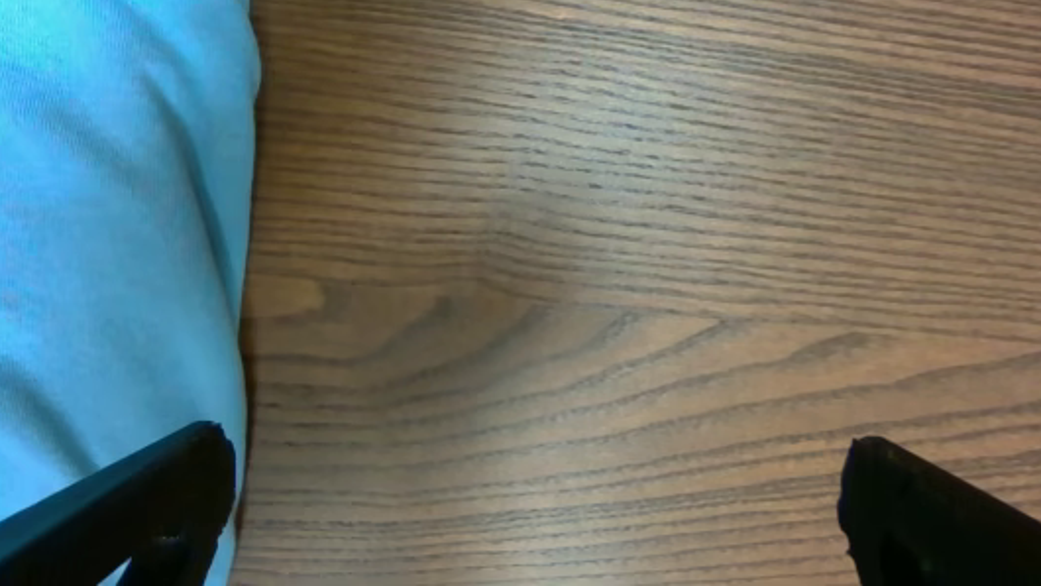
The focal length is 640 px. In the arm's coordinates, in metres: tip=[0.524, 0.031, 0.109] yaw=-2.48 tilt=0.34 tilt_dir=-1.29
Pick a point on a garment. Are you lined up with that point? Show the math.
Garment: pixel (89, 71)
Going straight down, the gripper lands at: (493, 288)
Gap right in the picture ~ -0.108 m
Gap up in the picture ~ 0.064 m
Picture right, in the arm's axes = (cos(yaw), sin(yaw)) = (cos(-2.48), sin(-2.48)) = (-0.789, -0.614)
Picture up, in the arm's axes = (-sin(yaw), cos(yaw)) = (0.614, -0.789)
Move = gap right * picture right + gap up * picture up = -0.108 * (-0.789, -0.614) + 0.064 * (0.614, -0.789) = (0.125, 0.016) m
Goal = tip + move = (0.524, 0.031) + (0.125, 0.016) = (0.649, 0.047) m
Length of the move = sqrt(0.125**2 + 0.016**2) = 0.126 m
Lined up (within 0.02 m)? 0.126 >= 0.02, so no
